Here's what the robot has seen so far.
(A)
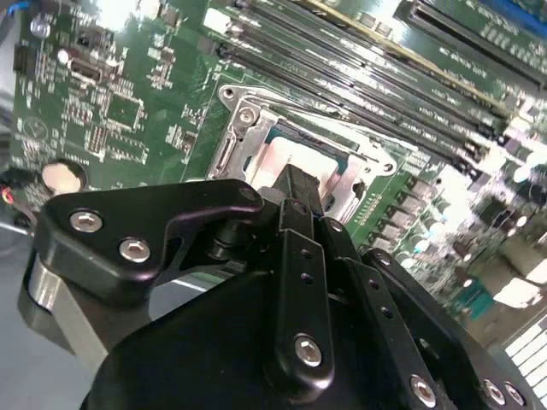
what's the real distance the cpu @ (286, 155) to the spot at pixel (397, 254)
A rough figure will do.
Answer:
10 centimeters
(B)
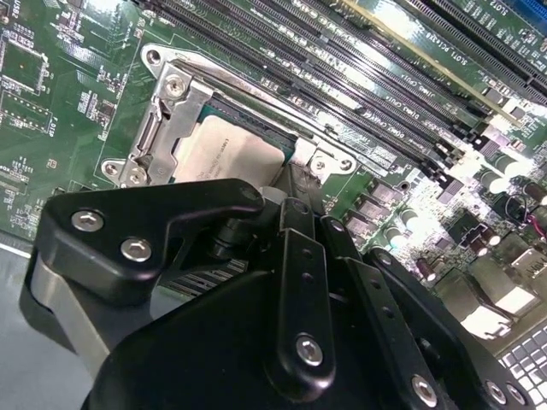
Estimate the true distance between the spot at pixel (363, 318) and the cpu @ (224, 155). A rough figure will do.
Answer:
9 centimeters
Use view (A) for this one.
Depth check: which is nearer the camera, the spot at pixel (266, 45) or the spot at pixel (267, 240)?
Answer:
the spot at pixel (267, 240)
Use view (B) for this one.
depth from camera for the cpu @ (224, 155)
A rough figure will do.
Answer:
15 centimeters
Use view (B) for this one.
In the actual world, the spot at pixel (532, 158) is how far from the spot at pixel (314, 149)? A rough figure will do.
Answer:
11 centimeters
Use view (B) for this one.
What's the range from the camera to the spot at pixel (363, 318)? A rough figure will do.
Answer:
8 centimeters
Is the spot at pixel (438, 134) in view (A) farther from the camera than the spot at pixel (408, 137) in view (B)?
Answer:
yes
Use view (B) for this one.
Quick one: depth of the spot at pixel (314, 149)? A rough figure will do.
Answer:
15 centimeters
